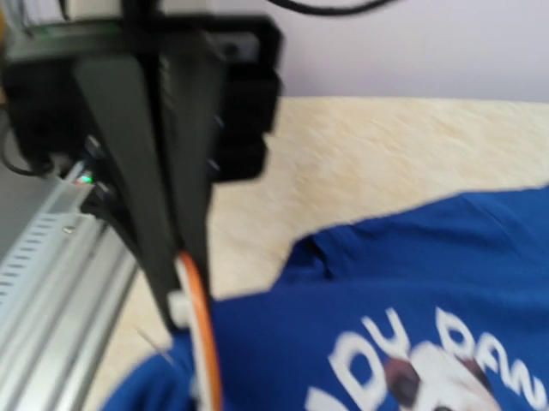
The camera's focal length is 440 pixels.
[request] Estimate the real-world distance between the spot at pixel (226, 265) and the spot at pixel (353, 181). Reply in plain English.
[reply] They're about 15.9 cm apart.
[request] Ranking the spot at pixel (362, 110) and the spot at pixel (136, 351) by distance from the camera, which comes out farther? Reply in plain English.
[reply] Looks like the spot at pixel (362, 110).
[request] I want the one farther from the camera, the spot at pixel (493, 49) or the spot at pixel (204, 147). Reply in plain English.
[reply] The spot at pixel (493, 49) is further away.
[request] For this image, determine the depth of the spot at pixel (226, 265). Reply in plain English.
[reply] It's 35.0 cm away.
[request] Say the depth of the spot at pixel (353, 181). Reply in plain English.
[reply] It's roughly 42.9 cm from the lens.
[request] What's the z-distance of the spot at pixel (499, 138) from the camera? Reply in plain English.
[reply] The depth is 48.5 cm.
